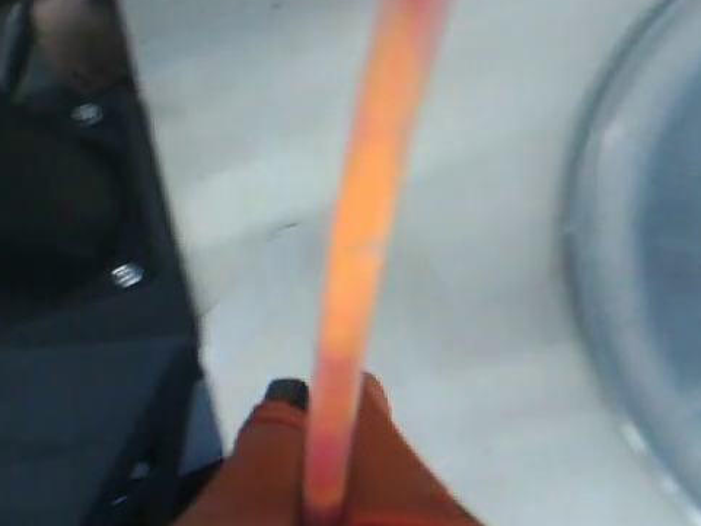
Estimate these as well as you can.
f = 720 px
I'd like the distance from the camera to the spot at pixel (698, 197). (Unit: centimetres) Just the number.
26.5

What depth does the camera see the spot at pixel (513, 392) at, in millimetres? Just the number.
270

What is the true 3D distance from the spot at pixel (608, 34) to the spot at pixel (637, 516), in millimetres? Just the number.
178

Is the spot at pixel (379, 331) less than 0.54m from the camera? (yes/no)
Yes

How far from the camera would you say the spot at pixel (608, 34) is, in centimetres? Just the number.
28.6

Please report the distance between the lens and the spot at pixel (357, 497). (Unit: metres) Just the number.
0.080

